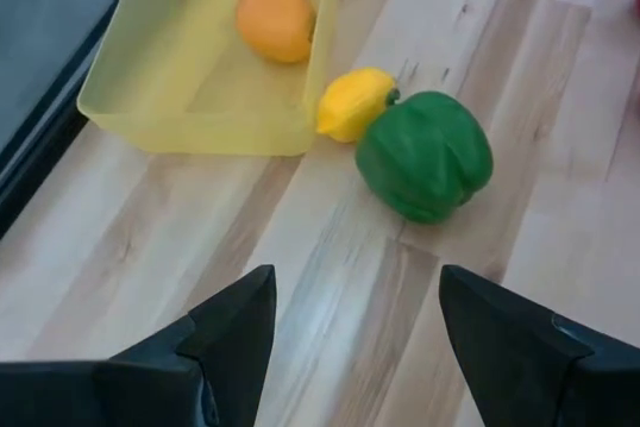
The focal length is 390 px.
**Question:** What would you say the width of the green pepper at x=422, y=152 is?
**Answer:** 0.077 m

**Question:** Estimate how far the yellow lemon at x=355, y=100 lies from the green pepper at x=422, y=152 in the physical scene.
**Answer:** 0.080 m

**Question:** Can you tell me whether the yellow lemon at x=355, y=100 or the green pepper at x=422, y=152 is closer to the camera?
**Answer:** The green pepper

